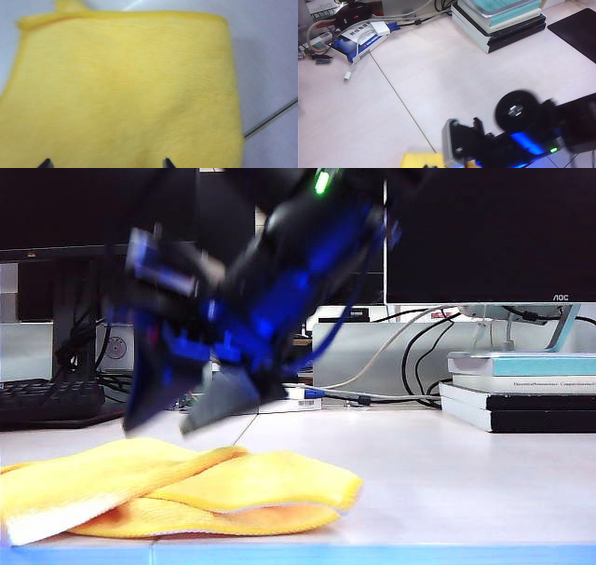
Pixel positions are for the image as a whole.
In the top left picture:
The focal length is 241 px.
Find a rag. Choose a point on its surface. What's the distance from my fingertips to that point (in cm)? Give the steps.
Where the fingertips would meet: pixel (108, 161), depth ≈ 9.6 cm
Rag: pixel (122, 105), depth ≈ 16.1 cm
Ahead = object depth - fingertip depth = 16.1 - 9.6 = 6.5 cm
Right of the fingertips ≈ 0.4 cm
Down from the fingertips ≈ -1.2 cm
Straight-line distance = sqrt(ahead^2 + right^2 + down^2) = sqrt(6.5^2 + 0.4^2 + (-1.2)^2) = 6.6 cm
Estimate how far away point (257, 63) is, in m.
0.157
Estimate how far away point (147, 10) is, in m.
0.187
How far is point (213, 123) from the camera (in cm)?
14.6
